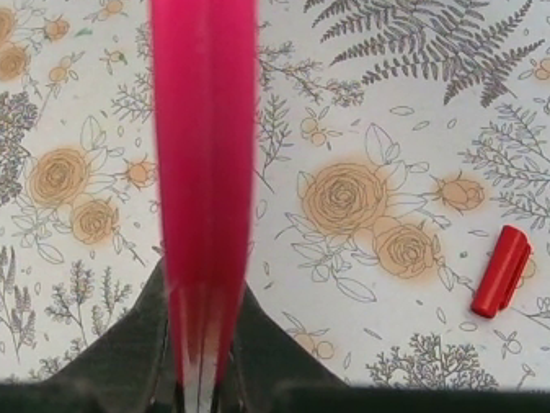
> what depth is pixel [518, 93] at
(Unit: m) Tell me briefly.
Looking through the camera, pixel [518, 93] is about 0.337m away.
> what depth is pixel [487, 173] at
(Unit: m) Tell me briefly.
Looking through the camera, pixel [487, 173] is about 0.323m away.
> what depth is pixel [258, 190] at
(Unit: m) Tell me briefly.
Looking through the camera, pixel [258, 190] is about 0.346m away.
